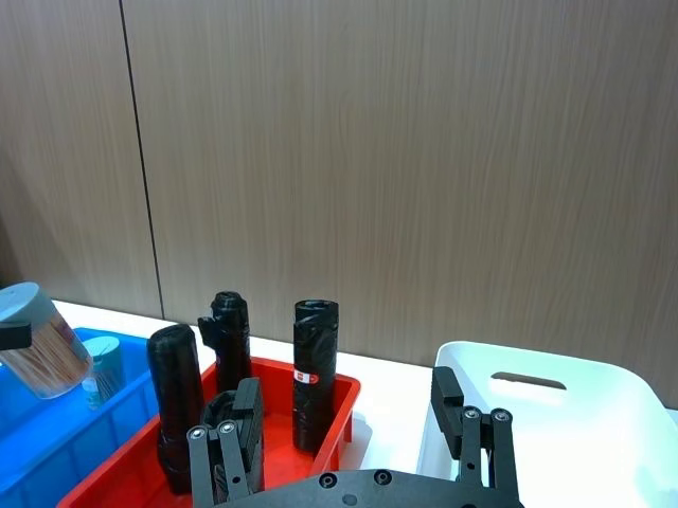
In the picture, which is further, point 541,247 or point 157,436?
point 541,247

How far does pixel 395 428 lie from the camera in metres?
0.497

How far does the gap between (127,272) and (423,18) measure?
61.7 centimetres

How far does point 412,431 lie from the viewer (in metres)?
0.491

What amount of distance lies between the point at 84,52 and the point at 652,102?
2.480 feet

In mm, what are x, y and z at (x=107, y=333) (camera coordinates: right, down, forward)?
(-302, 104, 545)

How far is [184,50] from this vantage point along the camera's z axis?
1.910ft

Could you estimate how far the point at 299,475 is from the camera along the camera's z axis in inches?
16.57

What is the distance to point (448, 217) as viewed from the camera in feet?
1.791

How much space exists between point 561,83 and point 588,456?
0.407 m

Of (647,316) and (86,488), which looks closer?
(86,488)

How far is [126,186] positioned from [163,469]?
465 millimetres

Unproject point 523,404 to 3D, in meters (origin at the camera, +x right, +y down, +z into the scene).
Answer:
(0.204, 0.164, 0.453)

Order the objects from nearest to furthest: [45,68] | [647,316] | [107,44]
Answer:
[647,316]
[107,44]
[45,68]

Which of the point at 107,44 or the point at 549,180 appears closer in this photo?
the point at 549,180

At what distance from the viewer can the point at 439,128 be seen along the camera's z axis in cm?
51.6

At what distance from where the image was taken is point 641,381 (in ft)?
1.295

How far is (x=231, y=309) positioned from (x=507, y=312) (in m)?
0.363

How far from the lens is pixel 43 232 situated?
0.762 metres

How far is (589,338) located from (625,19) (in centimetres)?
37.1

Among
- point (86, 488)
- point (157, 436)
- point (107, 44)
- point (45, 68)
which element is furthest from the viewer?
point (45, 68)

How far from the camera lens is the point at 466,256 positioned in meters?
0.554

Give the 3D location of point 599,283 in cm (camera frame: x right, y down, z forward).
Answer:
(32.6, 3.5, 51.5)
